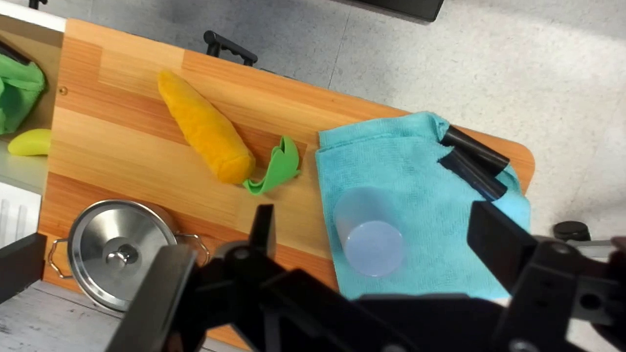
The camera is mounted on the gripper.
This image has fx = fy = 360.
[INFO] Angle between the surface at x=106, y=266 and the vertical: 84 deg
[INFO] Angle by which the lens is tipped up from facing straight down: 12 deg
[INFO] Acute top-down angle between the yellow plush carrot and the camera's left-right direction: 47 deg
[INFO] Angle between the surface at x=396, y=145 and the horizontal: 23 deg
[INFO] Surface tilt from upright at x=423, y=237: 88 deg
